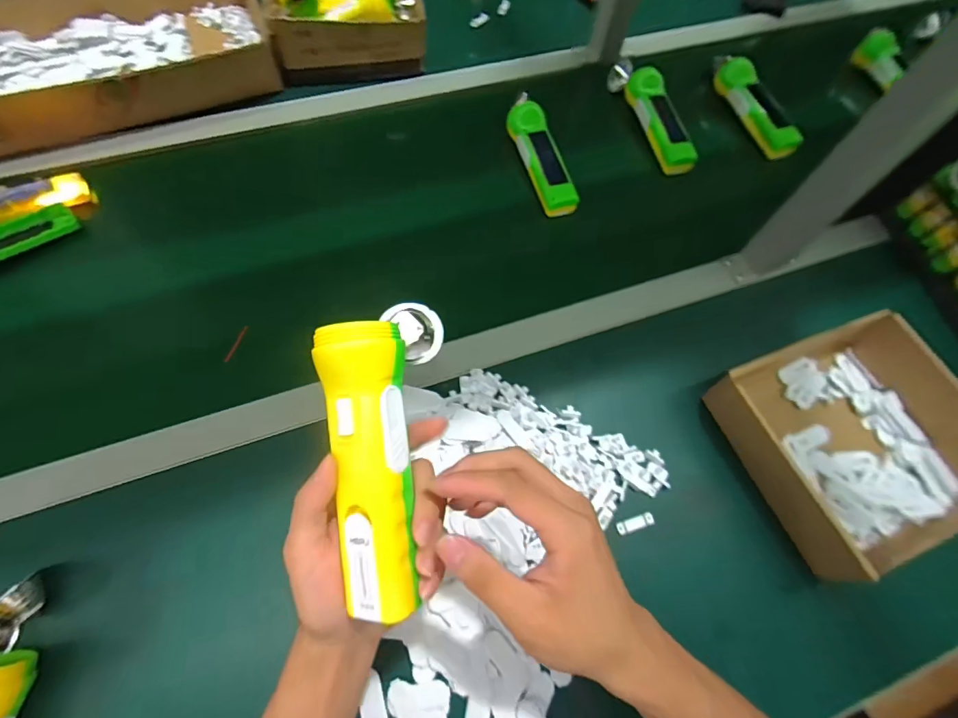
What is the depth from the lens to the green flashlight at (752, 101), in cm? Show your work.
Edge pixels: (718, 57), (787, 156)
Real size parallel to the image plane ~ 17.9 cm
Size in pixels = sqrt((787 - 718)**2 + (156 - 57)**2) = 121 px
Focal length ~ 440 px
Depth = focal length * real size / size in pixels = 440 * 17.9 / 121 = 65.1 cm
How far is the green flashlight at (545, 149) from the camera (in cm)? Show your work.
Edge pixels: (520, 93), (570, 214)
Real size parallel to the image plane ~ 17.7 cm
Size in pixels = sqrt((570 - 520)**2 + (214 - 93)**2) = 131 px
Depth = focal length * real size / size in pixels = 440 * 17.7 / 131 = 59.5 cm
